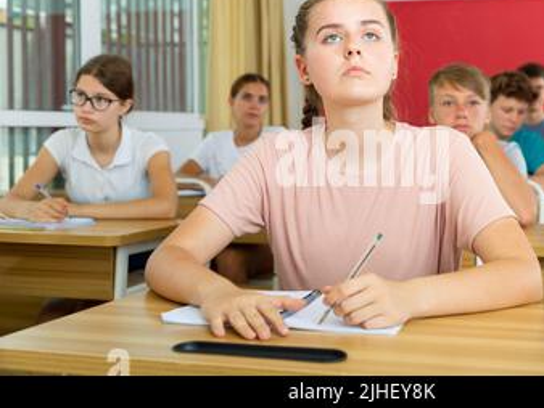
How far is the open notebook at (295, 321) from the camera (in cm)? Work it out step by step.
Edge pixels: (162, 313), (402, 327)
Real size: about 31.1 cm
Apparent size = sqrt((402 - 162)^2 + (327 - 313)^2) = 240 px
Focal length: about 830 px
Distance = focal length * real size / apparent size = 830 * 31.1 / 240 = 107.6 cm
